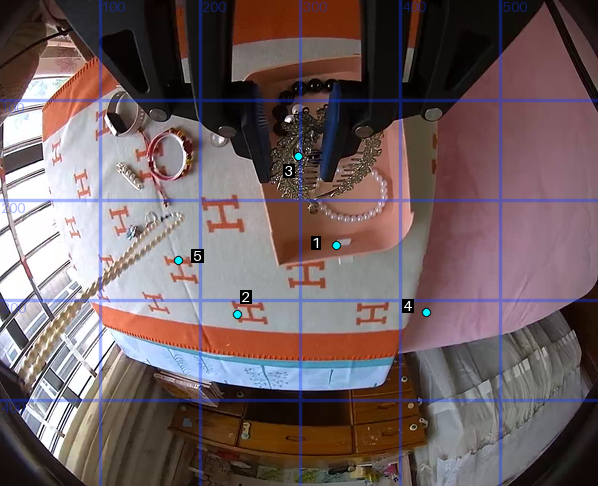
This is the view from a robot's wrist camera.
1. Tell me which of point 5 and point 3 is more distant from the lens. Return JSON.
{"estimate": "point 5"}
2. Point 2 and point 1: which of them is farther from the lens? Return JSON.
{"estimate": "point 2"}
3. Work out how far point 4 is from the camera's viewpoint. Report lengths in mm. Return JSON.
{"estimate_mm": 455}
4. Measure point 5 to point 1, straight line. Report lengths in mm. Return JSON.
{"estimate_mm": 210}
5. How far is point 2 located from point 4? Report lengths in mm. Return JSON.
{"estimate_mm": 414}
